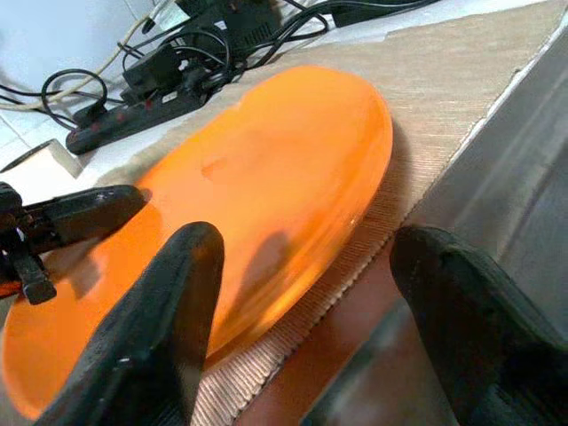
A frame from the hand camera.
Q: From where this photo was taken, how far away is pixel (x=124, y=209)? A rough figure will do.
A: Estimated at 25 centimetres.
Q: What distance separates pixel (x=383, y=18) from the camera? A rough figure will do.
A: That's 38 centimetres.
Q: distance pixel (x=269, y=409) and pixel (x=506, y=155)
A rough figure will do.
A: 13 centimetres
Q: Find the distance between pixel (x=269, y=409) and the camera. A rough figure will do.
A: Approximately 10 centimetres.
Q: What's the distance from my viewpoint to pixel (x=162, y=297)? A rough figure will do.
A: Roughly 6 centimetres from the viewpoint.
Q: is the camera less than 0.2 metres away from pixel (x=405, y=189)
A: yes
